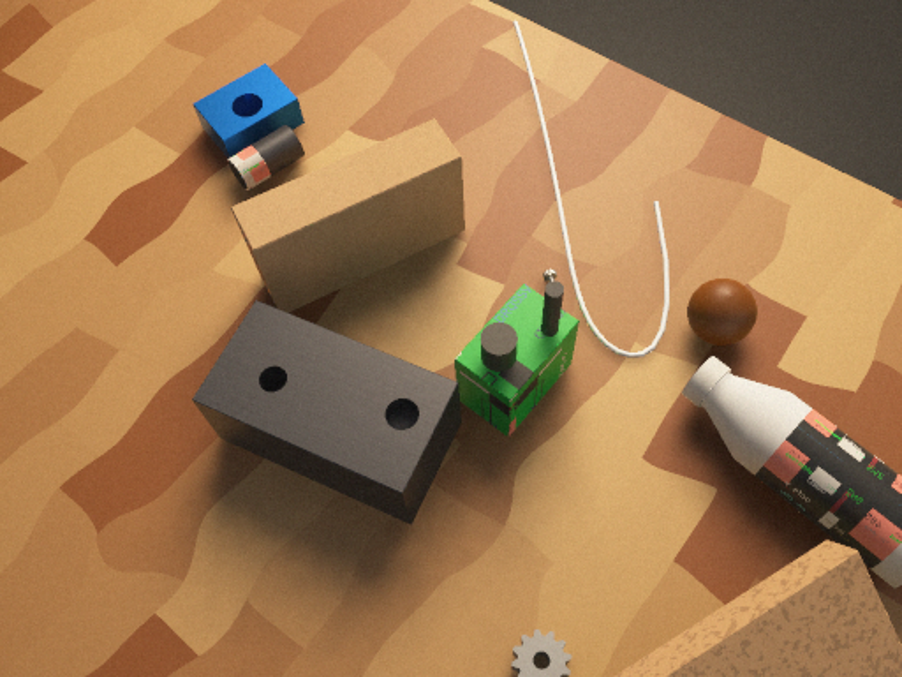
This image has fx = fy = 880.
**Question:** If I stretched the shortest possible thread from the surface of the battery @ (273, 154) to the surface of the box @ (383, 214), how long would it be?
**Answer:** 6.6 centimetres.

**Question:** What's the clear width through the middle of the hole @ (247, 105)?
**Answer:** 2.3 centimetres.

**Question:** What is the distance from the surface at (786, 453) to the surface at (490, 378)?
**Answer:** 17.0 centimetres.

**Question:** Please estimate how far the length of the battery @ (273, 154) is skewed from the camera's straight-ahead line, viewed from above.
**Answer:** 56°.

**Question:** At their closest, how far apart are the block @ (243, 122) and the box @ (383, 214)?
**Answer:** 10.1 centimetres.

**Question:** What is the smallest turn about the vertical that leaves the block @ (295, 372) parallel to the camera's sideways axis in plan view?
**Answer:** 25°.

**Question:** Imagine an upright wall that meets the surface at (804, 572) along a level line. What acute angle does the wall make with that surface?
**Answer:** 32°.

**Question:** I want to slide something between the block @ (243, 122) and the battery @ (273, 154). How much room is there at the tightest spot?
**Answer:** 0.8 centimetres.

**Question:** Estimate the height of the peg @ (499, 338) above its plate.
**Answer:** 2.2 centimetres.

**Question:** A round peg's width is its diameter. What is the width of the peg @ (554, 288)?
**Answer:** 1.0 centimetres.

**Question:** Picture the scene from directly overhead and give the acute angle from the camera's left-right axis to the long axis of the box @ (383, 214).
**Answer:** 28°.

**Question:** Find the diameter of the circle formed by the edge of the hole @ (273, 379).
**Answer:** 1.7 centimetres.

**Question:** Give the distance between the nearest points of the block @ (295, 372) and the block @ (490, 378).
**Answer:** 1.1 centimetres.

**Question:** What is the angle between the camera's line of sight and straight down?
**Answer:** 28°.

